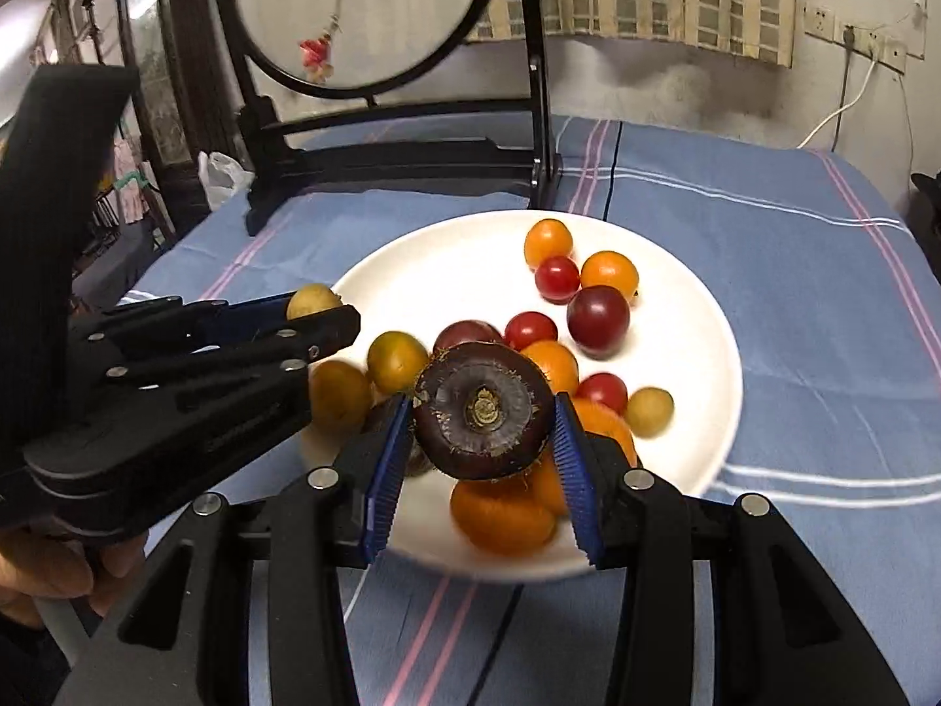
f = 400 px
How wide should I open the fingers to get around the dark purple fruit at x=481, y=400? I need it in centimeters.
Roughly 4.0 cm.

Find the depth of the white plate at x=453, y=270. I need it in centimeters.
Roughly 29.7 cm.

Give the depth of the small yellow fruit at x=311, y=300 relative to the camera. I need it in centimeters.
Roughly 16.8 cm.

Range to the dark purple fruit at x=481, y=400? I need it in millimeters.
Roughly 113 mm.

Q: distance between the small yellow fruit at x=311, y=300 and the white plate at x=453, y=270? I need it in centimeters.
Roughly 14.2 cm.

